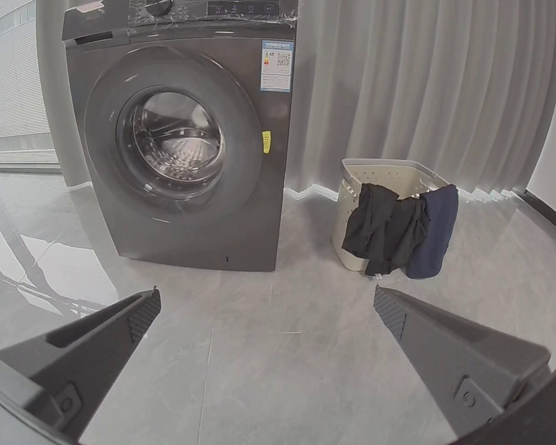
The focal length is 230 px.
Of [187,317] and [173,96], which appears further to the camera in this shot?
[187,317]

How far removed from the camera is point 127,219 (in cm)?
65.6

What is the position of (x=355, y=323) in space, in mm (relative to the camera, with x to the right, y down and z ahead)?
(241, 320, 689)

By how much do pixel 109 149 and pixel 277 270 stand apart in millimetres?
667

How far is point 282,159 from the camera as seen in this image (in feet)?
1.812

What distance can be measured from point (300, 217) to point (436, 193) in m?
0.606

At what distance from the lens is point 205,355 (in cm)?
57.7

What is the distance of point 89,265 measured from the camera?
72.5cm

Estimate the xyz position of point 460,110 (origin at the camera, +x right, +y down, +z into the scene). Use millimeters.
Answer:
(1057, -580, 1001)

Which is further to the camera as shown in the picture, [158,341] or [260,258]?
[260,258]

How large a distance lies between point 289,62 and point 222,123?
0.674 ft

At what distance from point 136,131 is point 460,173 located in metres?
1.817

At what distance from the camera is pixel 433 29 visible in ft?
2.409

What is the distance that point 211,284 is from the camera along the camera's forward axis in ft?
2.513

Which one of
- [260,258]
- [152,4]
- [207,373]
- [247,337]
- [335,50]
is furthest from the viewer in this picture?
[335,50]

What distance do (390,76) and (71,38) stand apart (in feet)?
4.065

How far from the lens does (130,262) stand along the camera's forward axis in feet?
2.557

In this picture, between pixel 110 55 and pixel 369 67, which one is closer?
pixel 110 55

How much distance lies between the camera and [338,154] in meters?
1.154

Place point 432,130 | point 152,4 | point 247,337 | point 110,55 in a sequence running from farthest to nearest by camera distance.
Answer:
point 432,130 → point 247,337 → point 110,55 → point 152,4

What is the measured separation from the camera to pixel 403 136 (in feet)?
3.640

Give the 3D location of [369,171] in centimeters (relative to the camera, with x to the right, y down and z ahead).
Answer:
(36.2, -19.2, 85.9)

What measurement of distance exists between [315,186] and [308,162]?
0.195 metres
